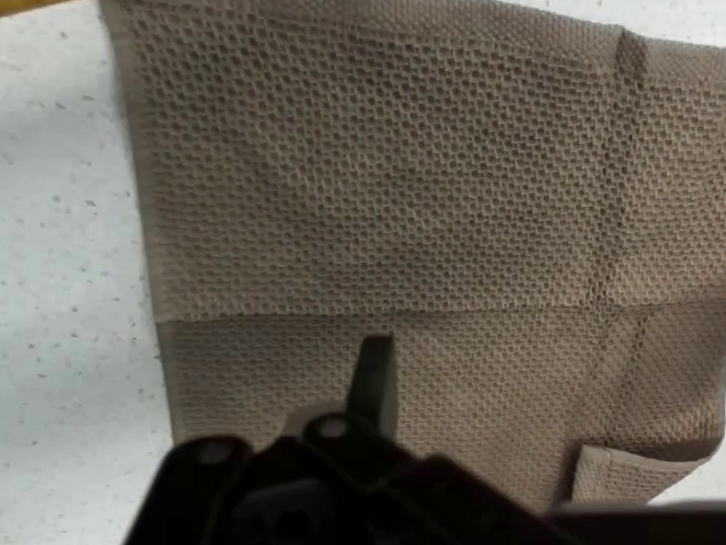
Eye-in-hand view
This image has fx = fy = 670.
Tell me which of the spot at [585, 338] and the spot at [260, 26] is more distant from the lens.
The spot at [585, 338].
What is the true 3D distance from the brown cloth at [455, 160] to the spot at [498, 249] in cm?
6 centimeters.
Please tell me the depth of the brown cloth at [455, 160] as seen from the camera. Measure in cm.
31 centimeters.
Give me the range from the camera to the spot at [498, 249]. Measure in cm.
34 centimeters.
